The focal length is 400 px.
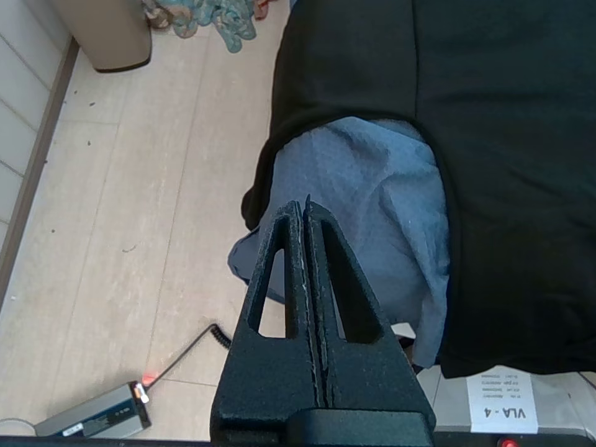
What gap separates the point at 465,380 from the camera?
608mm

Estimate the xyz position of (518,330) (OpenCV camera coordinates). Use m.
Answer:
(0.206, 0.101, 0.393)

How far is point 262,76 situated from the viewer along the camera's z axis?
1112 mm

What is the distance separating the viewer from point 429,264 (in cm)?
36.9

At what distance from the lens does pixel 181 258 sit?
938mm

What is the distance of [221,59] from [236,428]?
3.887ft

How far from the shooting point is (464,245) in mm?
365

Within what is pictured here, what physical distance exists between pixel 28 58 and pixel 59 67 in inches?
4.70

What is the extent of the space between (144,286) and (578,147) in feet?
2.742

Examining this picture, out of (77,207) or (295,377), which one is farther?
(77,207)

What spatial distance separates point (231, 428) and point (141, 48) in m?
1.214

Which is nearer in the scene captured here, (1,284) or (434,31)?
(434,31)

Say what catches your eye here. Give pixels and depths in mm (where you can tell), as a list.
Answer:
- cable (180,357)
- garment (520,156): 371 mm

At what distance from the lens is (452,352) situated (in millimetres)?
434

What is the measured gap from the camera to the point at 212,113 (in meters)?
1.073

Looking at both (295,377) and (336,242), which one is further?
(336,242)

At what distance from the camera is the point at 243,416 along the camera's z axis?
0.220ft

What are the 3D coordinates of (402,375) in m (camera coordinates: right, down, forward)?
(0.020, 0.029, 0.078)
